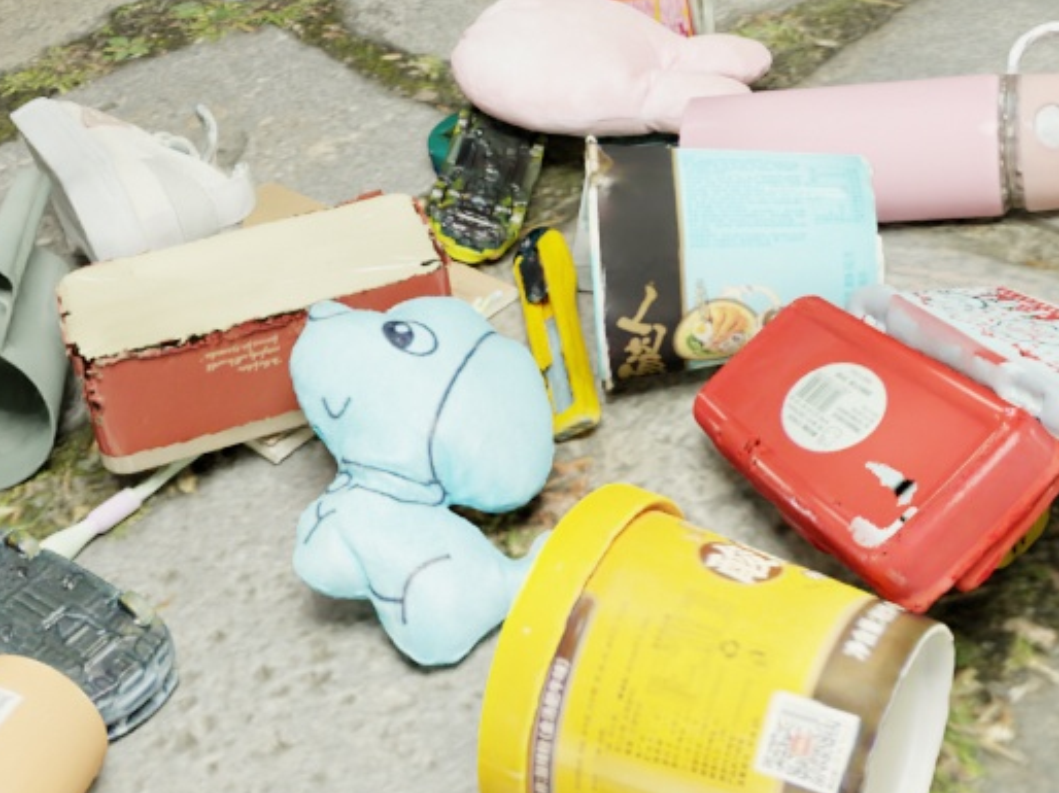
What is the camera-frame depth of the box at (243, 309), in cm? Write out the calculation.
Edges: (77, 376), (448, 271)
Physical span across the line of sight: about 17.0 cm
Apparent span = sqrt((448 - 77)^2 + (376 - 271)^2) = 386 px
Focal length: about 1890 px
Depth = focal length * physical span / apparent span = 1890 * 17.0 / 386 = 83.2 cm
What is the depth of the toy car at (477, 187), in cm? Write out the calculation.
Edges: (477, 109), (477, 266)
Physical span across the line of sight: about 7.9 cm
Apparent span = 266 - 109 = 157 px
Depth = focal length * physical span / apparent span = 1890 * 7.9 / 157 = 95.1 cm
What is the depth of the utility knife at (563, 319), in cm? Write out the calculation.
Edges: (536, 228), (578, 437)
Physical span across the line of sight: about 9.6 cm
Apparent span = sqrt((578 - 536)^2 + (437 - 228)^2) = 213 px
Depth = focal length * physical span / apparent span = 1890 * 9.6 / 213 = 85.2 cm
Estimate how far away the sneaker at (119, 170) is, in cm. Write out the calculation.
Edges: (11, 115), (253, 207)
Physical span across the line of sight: about 13.2 cm
Apparent span = sqrt((253 - 11)^2 + (207 - 115)^2) = 259 px
Depth = focal length * physical span / apparent span = 1890 * 13.2 / 259 = 96.3 cm
